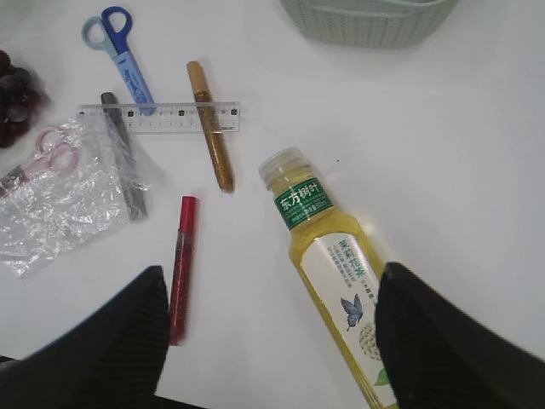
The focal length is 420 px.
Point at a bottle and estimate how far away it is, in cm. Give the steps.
Pixel: (339, 266)
Opposite edges: (310, 294), (378, 258)
Size in the image = sqrt((378 - 310)**2 + (294 - 258)**2) = 77 px
True size ~ 5.5 cm
Distance = focal length * true size / size in the image = 420 * 5.5 / 77 = 30.0 cm
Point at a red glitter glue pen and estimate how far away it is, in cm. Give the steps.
Pixel: (184, 246)
Opposite edges: (174, 345), (189, 196)
Size in the image = sqrt((189 - 174)**2 + (345 - 196)**2) = 150 px
True size ~ 13.0 cm
Distance = focal length * true size / size in the image = 420 * 13.0 / 150 = 36.4 cm
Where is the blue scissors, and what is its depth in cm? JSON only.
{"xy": [114, 44], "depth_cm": 42.4}
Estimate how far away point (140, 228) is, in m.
0.394
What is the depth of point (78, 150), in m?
0.416
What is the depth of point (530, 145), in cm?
34.4
